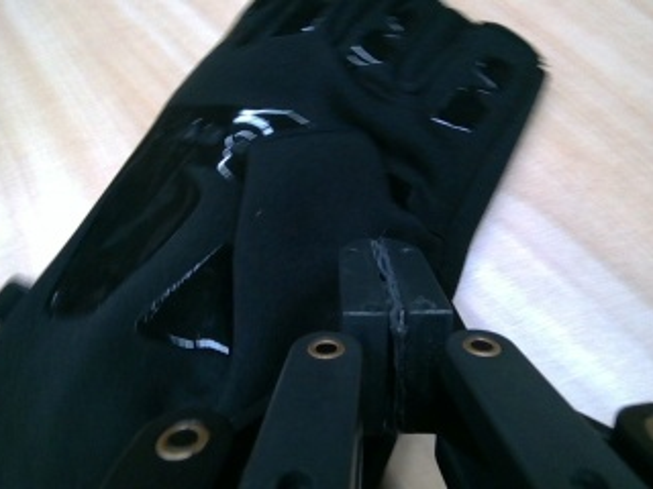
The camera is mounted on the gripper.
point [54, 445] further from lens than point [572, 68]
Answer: no
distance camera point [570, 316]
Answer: approximately 112 mm
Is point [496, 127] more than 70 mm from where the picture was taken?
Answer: yes
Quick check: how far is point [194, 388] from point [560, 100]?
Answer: approximately 134 mm
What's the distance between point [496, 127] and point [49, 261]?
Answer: approximately 124 mm
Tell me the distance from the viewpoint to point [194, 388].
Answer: approximately 92 mm
